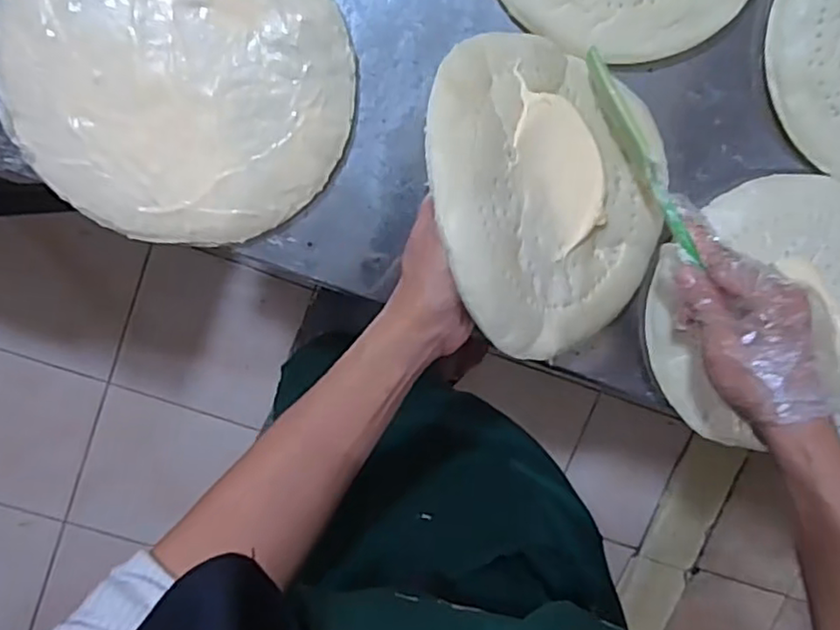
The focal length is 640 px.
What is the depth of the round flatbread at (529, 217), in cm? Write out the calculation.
Edges: (455, 44), (597, 334)
True span ≈ 19.7 cm
Span in pixels = √((597 − 455)² + (334 − 44)²) = 323 px
Distance from the camera = focal length × true span ÷ span in pixels = 640 × 19.7 ÷ 323 = 39.0 cm
